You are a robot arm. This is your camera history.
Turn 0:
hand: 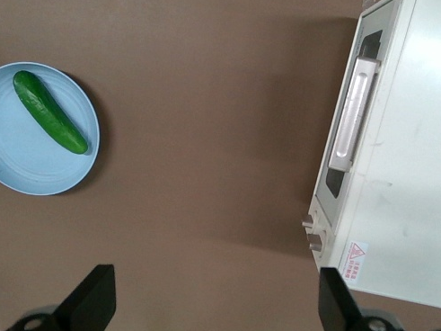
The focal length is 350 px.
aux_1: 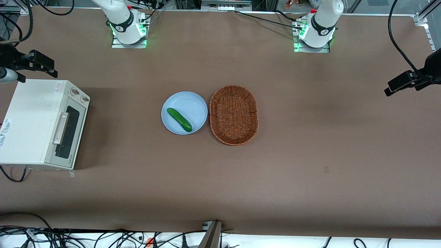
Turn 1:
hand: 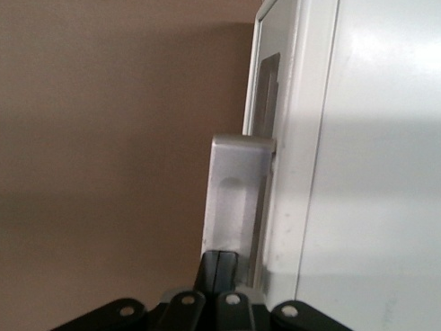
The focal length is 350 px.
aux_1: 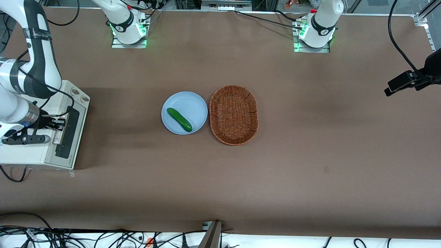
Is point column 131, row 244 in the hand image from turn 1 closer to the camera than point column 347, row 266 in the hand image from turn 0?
yep
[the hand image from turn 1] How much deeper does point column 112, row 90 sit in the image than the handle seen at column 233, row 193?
approx. 6.9 inches
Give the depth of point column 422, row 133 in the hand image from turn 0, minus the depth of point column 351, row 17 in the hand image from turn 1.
9.8 inches
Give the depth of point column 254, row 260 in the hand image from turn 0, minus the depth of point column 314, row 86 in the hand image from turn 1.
20.8 inches
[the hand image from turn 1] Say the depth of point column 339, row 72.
approx. 4.9 inches
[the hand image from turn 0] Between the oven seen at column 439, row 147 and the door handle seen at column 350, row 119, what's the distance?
approx. 4.1 inches
